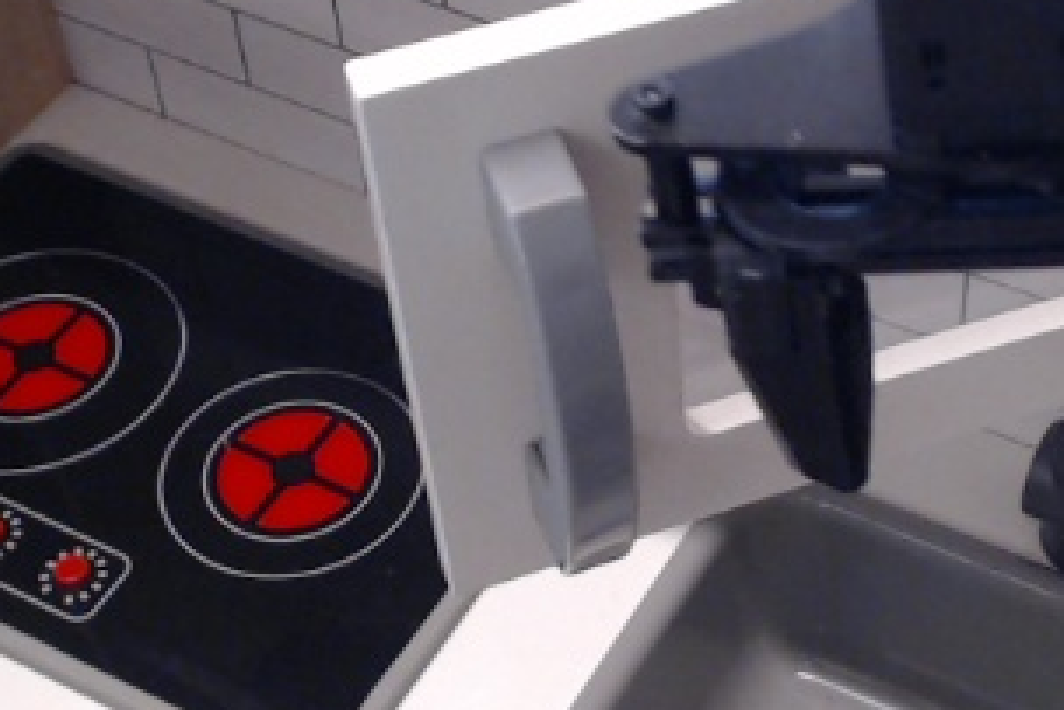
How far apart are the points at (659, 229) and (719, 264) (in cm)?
1.4
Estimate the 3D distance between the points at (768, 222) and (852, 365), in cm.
4.0
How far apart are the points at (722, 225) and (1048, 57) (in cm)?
5.2
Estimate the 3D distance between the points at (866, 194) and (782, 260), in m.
0.018
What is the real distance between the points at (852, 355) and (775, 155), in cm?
5.2
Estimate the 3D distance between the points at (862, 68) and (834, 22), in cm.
1.1
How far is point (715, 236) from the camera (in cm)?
28.0
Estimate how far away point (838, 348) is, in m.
0.294
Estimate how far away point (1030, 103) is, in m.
0.256
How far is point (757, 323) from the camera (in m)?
0.284
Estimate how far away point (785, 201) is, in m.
0.280
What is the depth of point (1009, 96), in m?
0.256
